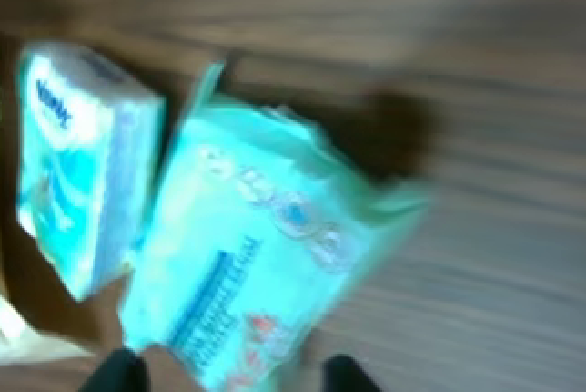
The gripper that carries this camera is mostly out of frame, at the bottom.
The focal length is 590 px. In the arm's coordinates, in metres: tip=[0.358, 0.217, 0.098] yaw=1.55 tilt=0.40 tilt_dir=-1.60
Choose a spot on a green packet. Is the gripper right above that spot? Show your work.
Green packet: at (275, 226)
Spot straight below the gripper: (369, 174)
Offset right in the image ≈ -0.026 m
Offset up in the image ≈ -0.019 m
Image right, in the arm's axes = (cos(yaw), sin(yaw)) = (cos(1.55), sin(1.55)) = (0.021, 1.000)
Image up, in the arm's axes = (-sin(yaw), cos(yaw)) = (-1.000, 0.021)
Move = offset right × image right + offset up × image up = -0.026 × (0.021, 1.000) + (-0.019) × (-1.000, 0.021) = (0.018, -0.026) m
Target = tip + move = (0.358, 0.217) + (0.018, -0.026) = (0.376, 0.191) m
Distance to move = √(0.018² + (-0.026)²) = 0.032 m
Lined up (within 0.02 m)? 0.032 ≥ 0.02, so no
